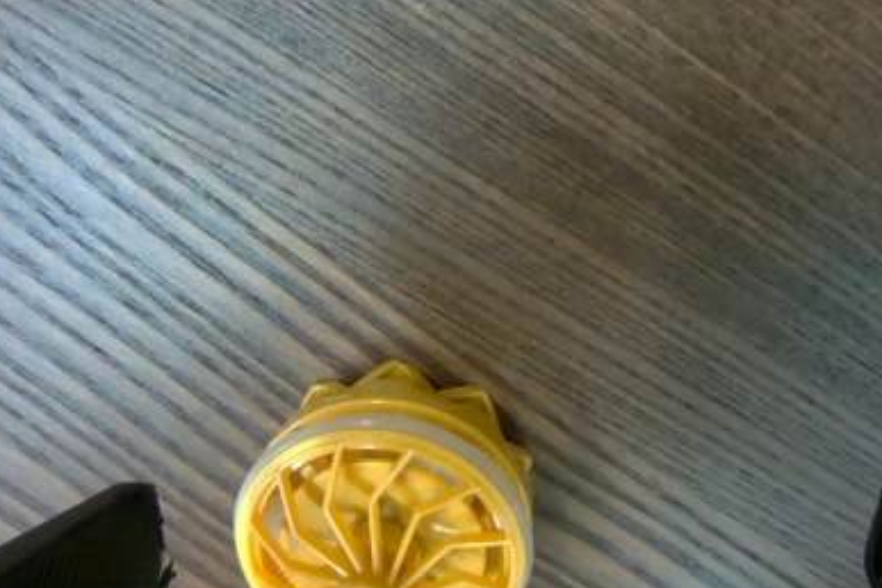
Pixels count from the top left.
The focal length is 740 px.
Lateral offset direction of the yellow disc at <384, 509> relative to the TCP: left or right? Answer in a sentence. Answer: To center on the yellow disc at <384, 509>, the arm must translate left.
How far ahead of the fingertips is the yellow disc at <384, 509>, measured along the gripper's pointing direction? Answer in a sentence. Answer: The approach-axis offset between the TCP and the yellow disc at <384, 509> is 2.0 centimeters.
